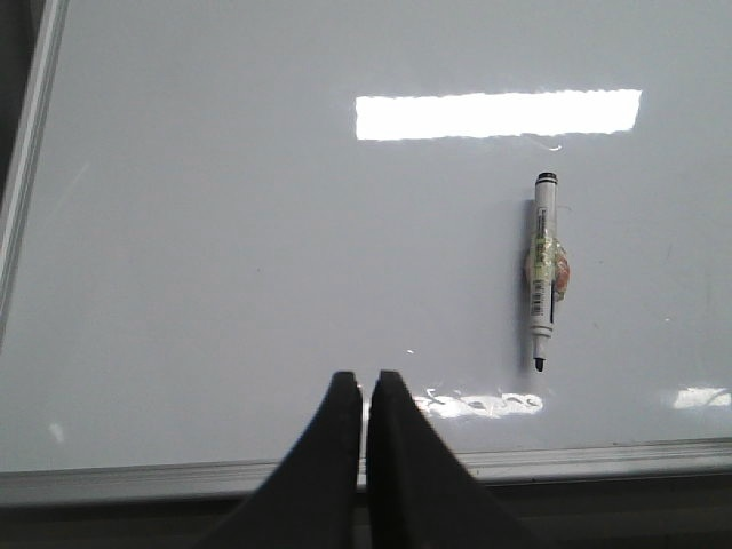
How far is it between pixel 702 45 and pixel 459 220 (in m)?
0.267

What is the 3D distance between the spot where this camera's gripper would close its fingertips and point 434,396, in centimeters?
25.2

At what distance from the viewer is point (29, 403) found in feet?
1.124

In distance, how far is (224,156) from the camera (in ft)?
1.342

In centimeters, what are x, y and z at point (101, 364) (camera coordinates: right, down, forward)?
(-16.4, 7.0, 35.2)

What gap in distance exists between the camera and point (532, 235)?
1.310ft

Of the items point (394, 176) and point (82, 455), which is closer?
point (82, 455)

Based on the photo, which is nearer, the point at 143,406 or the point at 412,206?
the point at 143,406

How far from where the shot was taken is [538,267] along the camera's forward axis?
1.212 ft

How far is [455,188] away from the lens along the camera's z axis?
410 millimetres

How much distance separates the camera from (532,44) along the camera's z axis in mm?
462

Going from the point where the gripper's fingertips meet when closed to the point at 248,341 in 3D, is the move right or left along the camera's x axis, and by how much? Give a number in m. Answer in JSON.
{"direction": "left", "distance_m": 0.075}

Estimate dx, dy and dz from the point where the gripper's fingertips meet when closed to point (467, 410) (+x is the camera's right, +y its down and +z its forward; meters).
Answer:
(0.064, 0.067, 0.240)

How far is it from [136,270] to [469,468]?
0.247m

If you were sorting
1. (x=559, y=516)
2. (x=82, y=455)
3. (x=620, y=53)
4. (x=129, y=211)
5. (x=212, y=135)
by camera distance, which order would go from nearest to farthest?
(x=82, y=455) < (x=559, y=516) < (x=129, y=211) < (x=212, y=135) < (x=620, y=53)

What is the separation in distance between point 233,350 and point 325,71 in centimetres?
22.6

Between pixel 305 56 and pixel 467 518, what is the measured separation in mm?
425

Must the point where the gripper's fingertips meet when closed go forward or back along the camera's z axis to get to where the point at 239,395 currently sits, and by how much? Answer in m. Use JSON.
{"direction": "forward", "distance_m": 0.234}

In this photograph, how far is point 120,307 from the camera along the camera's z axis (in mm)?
365

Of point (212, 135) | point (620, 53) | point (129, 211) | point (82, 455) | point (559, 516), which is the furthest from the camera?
point (620, 53)

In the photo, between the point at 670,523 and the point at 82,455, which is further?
the point at 670,523

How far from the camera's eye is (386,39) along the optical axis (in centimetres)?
45.6

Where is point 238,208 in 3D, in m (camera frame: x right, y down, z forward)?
(-0.090, -0.030, 0.395)

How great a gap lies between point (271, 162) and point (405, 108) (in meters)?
0.111

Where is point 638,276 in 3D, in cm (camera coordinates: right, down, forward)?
(19.0, 1.7, 39.6)

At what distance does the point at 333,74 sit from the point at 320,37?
0.123 feet

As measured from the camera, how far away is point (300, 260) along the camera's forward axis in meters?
0.383
